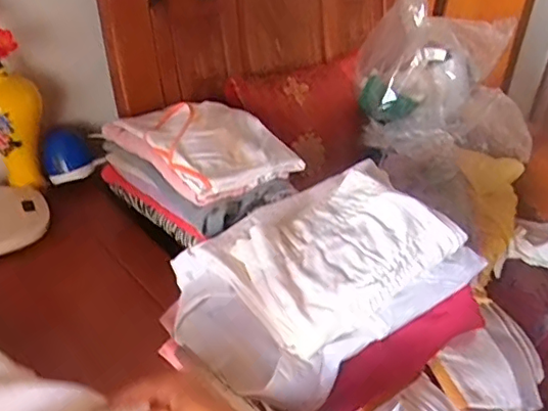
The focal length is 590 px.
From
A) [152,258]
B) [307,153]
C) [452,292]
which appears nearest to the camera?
[452,292]

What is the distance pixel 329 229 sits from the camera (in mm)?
639

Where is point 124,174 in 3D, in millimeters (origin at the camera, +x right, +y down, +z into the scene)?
(-223, -46, 870)

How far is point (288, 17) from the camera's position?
1107 mm

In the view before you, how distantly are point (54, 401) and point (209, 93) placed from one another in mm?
612

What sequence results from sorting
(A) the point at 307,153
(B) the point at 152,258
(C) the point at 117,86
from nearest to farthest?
(B) the point at 152,258 < (C) the point at 117,86 < (A) the point at 307,153

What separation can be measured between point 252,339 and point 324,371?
7.9cm

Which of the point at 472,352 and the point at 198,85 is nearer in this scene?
the point at 472,352

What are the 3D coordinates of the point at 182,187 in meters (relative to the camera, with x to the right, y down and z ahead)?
(-0.117, -0.023, 0.747)

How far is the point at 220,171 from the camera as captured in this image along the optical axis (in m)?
0.737

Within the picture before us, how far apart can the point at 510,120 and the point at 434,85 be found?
0.492 feet

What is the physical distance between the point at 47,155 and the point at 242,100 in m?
0.344

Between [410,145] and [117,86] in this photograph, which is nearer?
[117,86]

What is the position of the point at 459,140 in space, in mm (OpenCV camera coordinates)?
(341, -119, 1076)

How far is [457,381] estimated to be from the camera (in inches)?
33.79

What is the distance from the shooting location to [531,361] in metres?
0.912

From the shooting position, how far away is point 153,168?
79.8cm

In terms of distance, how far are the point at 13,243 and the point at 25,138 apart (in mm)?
163

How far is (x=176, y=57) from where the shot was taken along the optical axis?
0.993 meters

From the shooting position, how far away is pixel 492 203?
1081 mm

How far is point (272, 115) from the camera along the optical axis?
1048mm

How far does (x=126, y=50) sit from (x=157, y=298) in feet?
1.335

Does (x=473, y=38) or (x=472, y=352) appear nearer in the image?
(x=472, y=352)
